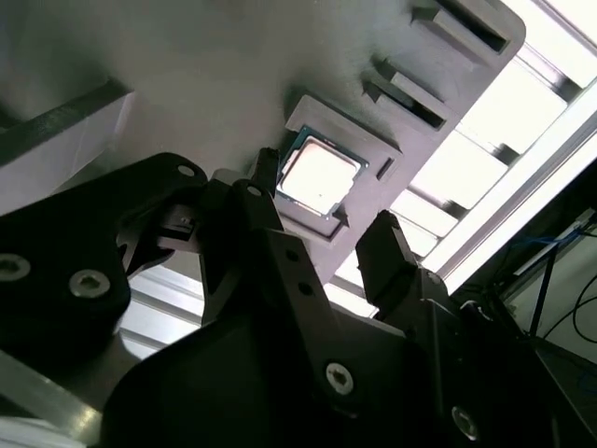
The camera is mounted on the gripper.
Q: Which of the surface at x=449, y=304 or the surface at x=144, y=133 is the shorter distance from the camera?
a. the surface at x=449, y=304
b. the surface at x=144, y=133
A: a
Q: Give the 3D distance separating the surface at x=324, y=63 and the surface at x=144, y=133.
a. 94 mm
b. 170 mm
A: a
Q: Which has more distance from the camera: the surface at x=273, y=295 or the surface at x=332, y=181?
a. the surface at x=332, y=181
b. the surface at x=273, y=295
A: a
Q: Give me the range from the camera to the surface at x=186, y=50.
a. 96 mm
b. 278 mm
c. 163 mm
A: c
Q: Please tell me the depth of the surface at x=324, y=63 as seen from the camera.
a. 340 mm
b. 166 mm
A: b
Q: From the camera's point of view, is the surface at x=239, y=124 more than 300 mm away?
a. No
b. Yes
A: a
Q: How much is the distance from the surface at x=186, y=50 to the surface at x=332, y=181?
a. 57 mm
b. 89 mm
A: b
